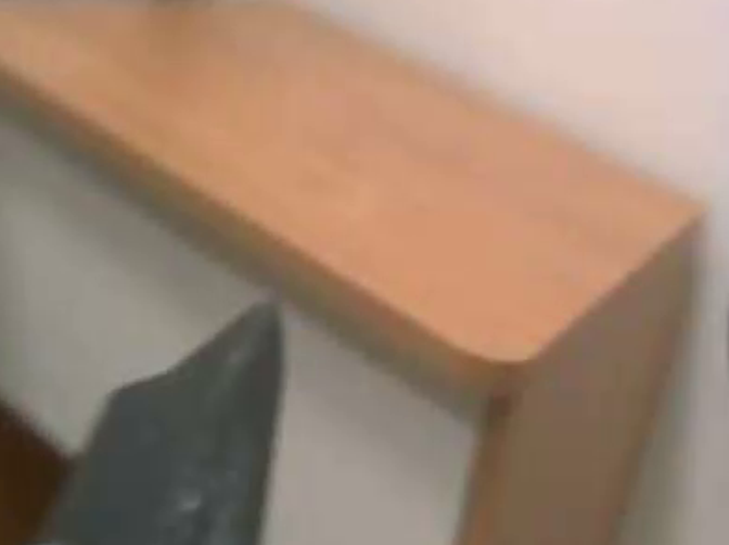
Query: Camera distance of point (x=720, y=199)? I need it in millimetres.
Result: approximately 636 mm
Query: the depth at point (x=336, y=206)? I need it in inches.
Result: approximately 18.2 in
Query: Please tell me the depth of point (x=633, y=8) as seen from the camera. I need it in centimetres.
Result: approximately 64.8 cm
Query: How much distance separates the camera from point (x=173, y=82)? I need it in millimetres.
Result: approximately 551 mm
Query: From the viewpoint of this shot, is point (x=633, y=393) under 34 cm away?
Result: no
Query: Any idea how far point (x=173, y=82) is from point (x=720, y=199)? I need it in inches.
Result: approximately 15.1 in
